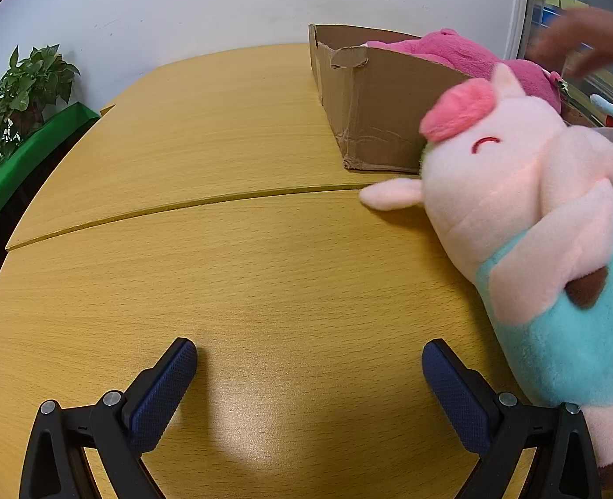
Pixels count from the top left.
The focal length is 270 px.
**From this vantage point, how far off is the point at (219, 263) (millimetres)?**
138

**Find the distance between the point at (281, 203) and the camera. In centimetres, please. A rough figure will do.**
17

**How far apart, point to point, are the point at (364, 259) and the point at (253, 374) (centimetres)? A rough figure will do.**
8

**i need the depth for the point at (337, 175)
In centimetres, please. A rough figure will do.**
18

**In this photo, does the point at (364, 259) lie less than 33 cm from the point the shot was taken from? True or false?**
true

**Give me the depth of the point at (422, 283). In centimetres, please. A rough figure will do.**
13

